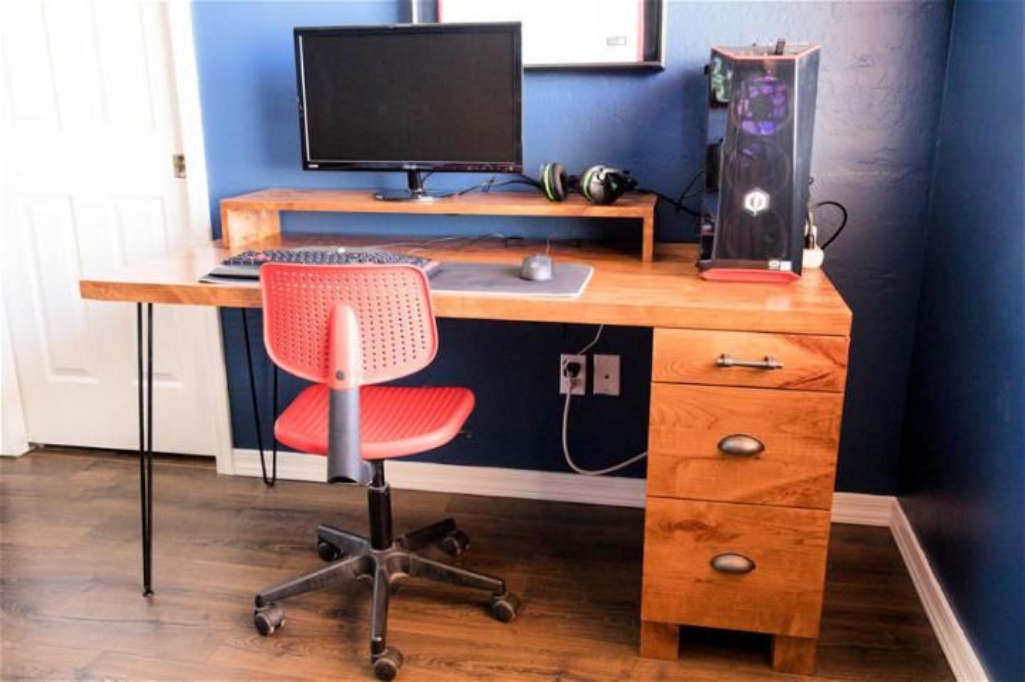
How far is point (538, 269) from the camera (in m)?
1.729
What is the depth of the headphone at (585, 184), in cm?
193.9
